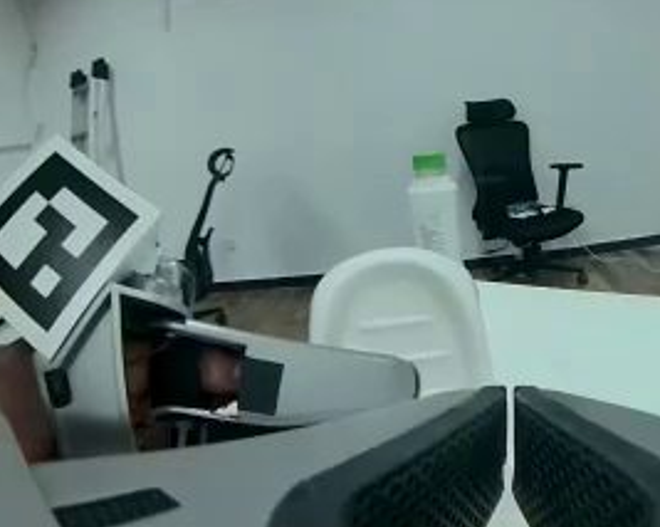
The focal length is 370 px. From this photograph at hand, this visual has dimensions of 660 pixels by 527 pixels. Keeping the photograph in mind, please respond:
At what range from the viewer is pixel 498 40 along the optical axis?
1890 millimetres

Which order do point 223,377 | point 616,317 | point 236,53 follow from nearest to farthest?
point 223,377
point 616,317
point 236,53

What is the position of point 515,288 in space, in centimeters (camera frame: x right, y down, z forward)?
(23.6, 3.9, 45.2)

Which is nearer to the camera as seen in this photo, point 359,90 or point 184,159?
point 359,90

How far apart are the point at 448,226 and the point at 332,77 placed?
88.29 inches

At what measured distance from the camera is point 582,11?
5.307 feet

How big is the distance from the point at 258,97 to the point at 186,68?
25.48 inches

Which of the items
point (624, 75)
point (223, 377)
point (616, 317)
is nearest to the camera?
point (223, 377)

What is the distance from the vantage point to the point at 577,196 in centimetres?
204.3

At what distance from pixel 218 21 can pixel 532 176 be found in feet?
7.927

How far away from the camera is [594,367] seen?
0.922 feet

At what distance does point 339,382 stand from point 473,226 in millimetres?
2400

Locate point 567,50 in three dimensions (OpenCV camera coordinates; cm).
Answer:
(136.1, -134.2, 174.3)

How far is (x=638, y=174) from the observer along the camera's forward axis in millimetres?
1830

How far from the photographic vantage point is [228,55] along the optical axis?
2.534m

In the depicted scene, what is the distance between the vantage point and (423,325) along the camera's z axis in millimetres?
181

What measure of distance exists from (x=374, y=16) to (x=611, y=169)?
6.211 feet

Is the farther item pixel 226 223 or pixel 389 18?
pixel 226 223

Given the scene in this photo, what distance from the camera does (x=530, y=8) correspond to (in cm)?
174.4

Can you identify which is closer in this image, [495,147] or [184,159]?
[495,147]

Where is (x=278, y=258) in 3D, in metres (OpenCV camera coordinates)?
(-0.373, -0.033, 2.906)

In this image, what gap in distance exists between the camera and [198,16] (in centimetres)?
253.0

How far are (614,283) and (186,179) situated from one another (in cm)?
303.5
